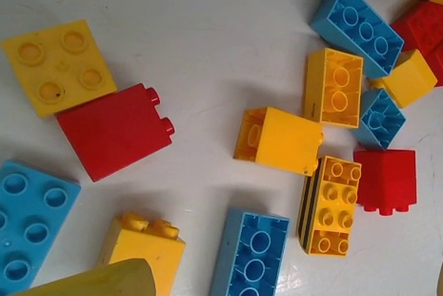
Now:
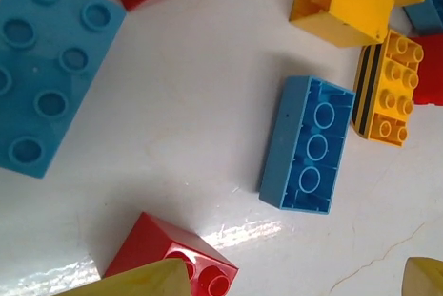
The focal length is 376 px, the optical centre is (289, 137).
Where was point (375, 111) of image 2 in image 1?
[315, 228]
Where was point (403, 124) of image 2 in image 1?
[345, 236]
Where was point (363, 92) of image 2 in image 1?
[306, 209]
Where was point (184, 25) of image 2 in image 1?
[137, 178]
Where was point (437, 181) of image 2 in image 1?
[399, 276]
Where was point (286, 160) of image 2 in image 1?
[224, 285]
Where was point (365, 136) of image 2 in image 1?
[307, 251]
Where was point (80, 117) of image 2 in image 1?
[48, 264]
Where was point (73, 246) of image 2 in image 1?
out of view
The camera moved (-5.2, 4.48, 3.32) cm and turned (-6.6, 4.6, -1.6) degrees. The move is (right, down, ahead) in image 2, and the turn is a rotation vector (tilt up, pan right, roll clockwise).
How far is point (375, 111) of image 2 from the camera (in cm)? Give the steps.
Match in image 1: (315, 228)
Lens distortion: small
With the camera's turn undone = (315, 228) rotated by (6.6, -4.6, 1.6) degrees = (283, 183)
Disparity in x = 283 − 375 = -92 px
Pixels from centre = 283 − 289 = -6 px
Depth = (focal length × move right − pixels from centre × move ahead) ÷ disparity = (376 × (-5.2) − (-6) × 3.32) ÷ (-92) = (-1955.2 − (-19.92)) ÷ (-92) = -1935.28 ÷ (-92) = 21.0 cm
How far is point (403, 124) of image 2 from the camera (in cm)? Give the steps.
Match in image 1: (345, 236)
Lens distortion: small
With the camera's turn undone = (345, 236) rotated by (6.6, -4.6, 1.6) degrees = (311, 191)
Disparity in x = 311 − 403 = -92 px
Pixels from centre = 311 − 289 = 22 px
Depth = (focal length × move right − pixels from centre × move ahead) ÷ disparity = (376 × (-5.2) − 22 × 3.32) ÷ (-92) = (-1955.2 − 73.04) ÷ (-92) = -2028.24 ÷ (-92) = 22.0 cm
